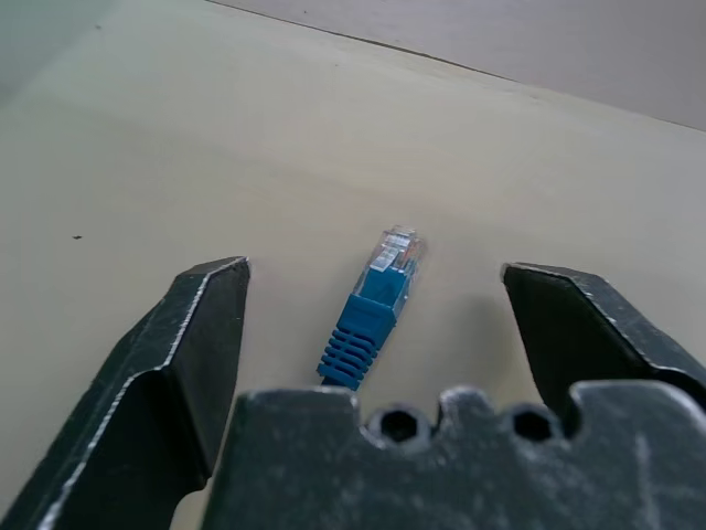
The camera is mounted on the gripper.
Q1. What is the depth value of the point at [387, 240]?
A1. 112 millimetres

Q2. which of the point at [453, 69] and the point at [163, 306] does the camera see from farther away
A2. the point at [453, 69]

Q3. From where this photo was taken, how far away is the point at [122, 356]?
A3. 61 millimetres

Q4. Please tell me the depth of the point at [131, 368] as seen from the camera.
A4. 58 millimetres

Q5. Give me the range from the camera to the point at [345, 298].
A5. 110 millimetres

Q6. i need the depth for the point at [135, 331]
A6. 65 millimetres

